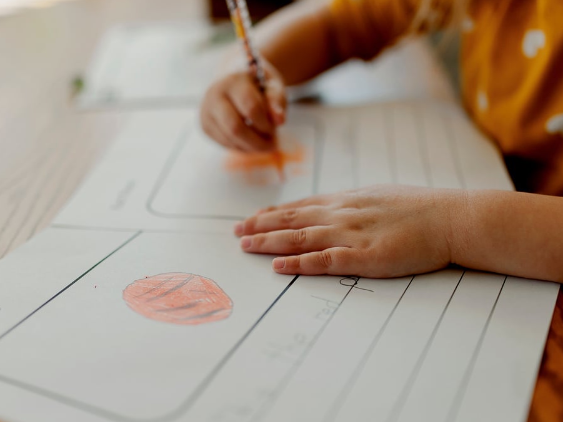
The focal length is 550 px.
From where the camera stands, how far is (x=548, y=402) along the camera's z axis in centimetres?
30

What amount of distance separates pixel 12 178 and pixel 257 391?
370 millimetres

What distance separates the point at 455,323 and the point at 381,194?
0.44ft

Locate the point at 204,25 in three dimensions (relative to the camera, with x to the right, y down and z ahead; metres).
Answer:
(-0.13, -0.31, 0.92)

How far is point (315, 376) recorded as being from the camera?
0.30 metres

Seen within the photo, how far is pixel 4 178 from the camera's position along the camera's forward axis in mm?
536

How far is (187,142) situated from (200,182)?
9 cm

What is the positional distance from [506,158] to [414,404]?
410 millimetres

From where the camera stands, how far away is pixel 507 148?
0.58 m

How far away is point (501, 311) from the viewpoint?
344 mm

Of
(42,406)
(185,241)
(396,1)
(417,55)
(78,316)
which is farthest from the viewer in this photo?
(417,55)

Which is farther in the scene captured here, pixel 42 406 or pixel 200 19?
pixel 200 19

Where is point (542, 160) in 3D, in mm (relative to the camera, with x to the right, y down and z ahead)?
(282, -54, 582)

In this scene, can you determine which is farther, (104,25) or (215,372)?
(104,25)

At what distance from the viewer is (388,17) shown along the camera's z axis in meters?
0.72

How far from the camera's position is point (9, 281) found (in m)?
0.38

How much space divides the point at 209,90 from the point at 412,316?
1.16ft

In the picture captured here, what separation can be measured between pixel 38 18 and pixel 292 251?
75 cm

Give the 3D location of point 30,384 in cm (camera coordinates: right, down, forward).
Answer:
(-14, 9, 30)

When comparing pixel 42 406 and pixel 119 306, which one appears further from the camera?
pixel 119 306

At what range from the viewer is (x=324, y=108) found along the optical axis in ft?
2.22

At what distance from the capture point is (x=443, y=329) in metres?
0.33

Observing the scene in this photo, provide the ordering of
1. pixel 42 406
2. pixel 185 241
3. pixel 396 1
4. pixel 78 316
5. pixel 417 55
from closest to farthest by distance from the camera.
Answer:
pixel 42 406 → pixel 78 316 → pixel 185 241 → pixel 396 1 → pixel 417 55
